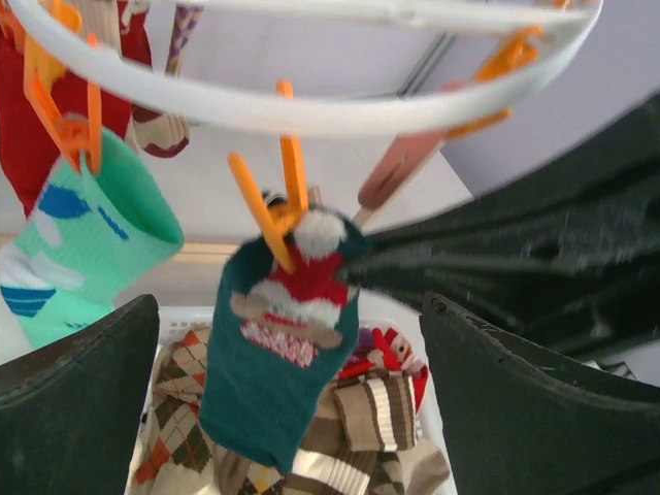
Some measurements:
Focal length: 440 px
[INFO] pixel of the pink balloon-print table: not in frame
